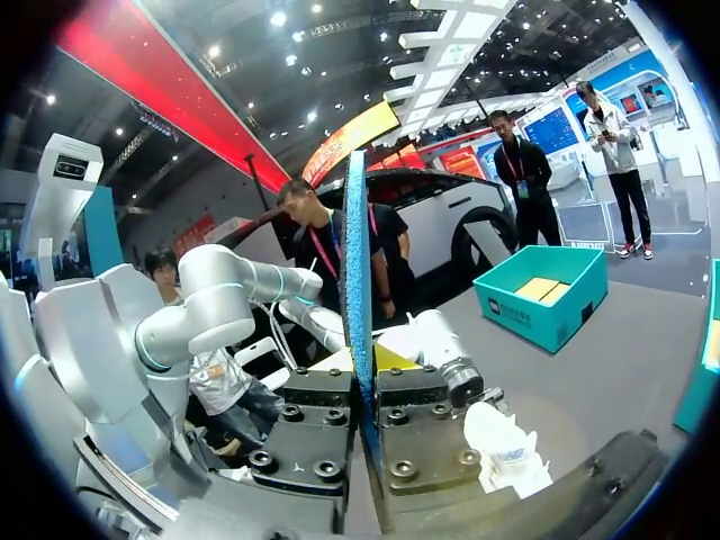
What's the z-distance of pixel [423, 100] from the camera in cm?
581
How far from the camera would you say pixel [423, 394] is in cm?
7
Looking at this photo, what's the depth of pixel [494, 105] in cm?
581
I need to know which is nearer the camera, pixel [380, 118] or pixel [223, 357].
pixel [223, 357]
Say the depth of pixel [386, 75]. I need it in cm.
489
